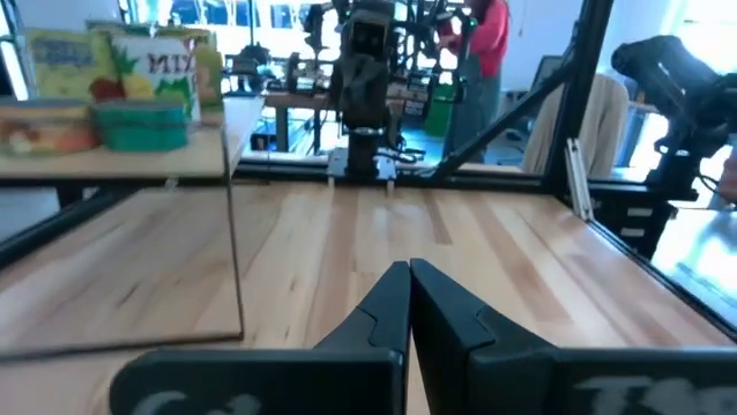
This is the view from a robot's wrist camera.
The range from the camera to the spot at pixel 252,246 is 18 inches.
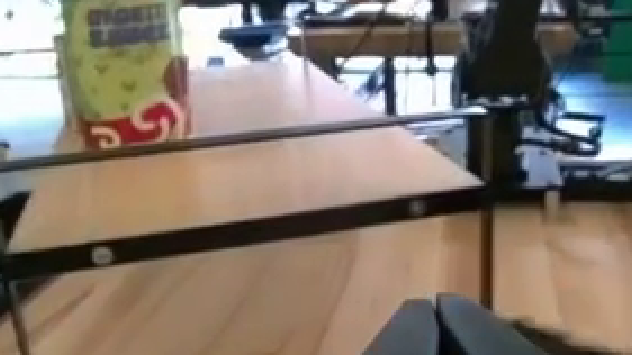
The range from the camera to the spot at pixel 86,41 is 15 inches.
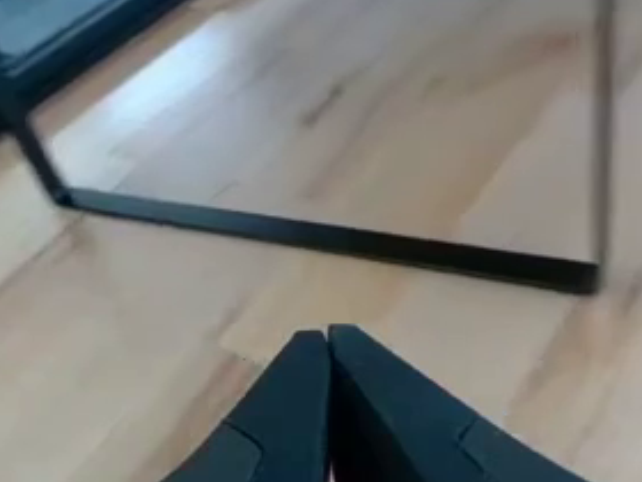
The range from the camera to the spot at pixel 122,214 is 11 inches.
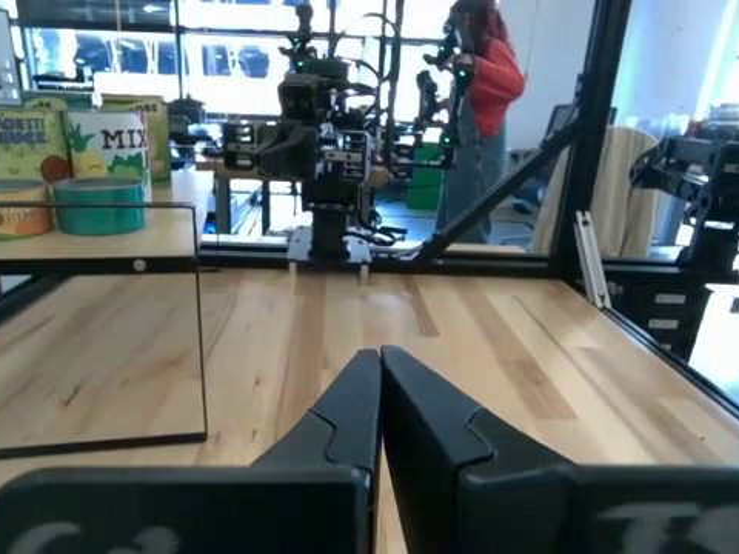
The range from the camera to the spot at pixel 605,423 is 17 inches.
